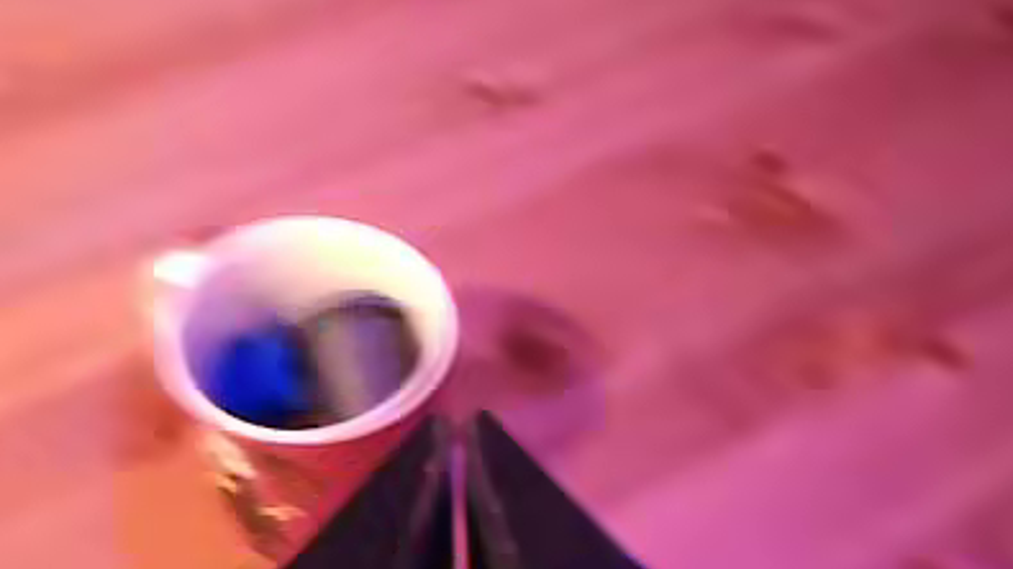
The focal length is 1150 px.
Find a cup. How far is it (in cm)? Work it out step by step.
Pixel: (265, 272)
Edge pixels: (195, 420), (441, 282)
Size in pixels = sqrt((441 - 195)^2 + (420 - 282)^2) = 282 px
Real size: about 8.1 cm
Distance = focal length * real size / size in pixels = 1150 * 8.1 / 282 = 33.0 cm
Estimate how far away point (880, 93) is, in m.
0.532
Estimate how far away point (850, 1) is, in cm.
58.7
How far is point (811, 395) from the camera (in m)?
0.410
